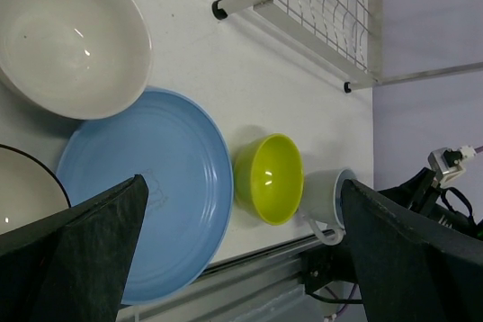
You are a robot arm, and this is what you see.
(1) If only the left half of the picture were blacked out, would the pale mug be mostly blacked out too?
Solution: No.
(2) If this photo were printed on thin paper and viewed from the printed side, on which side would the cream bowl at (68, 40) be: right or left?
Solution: Left.
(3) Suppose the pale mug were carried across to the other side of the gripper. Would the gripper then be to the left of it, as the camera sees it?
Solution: No.
